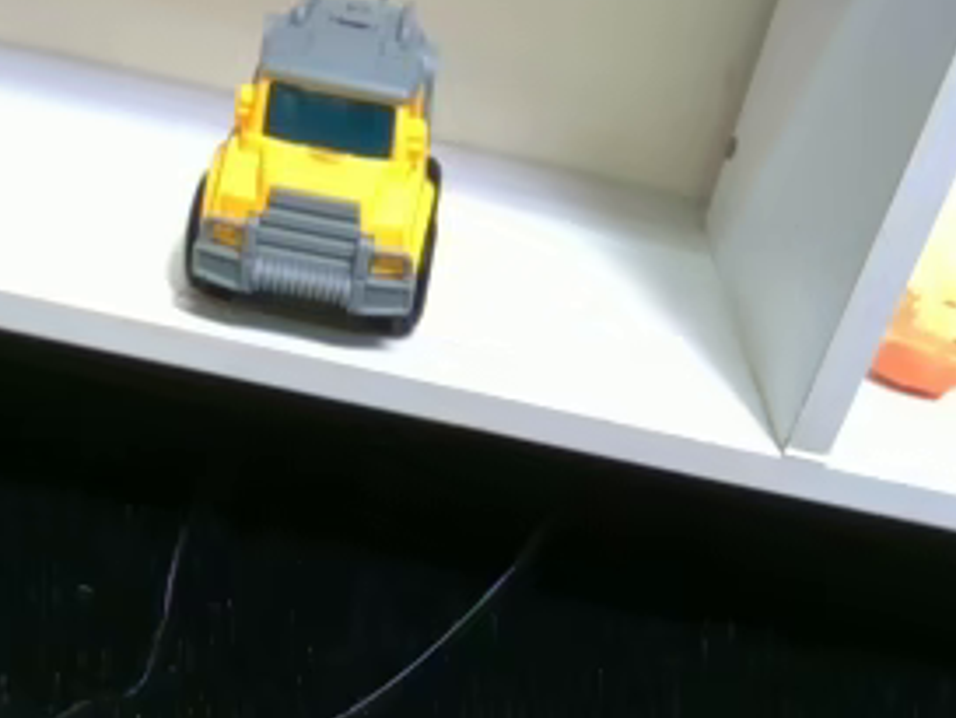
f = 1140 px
The breadth of the yellow truck is about 5.3 centimeters.
Taking its longest dimension, the yellow truck measures about 8.0 centimeters.
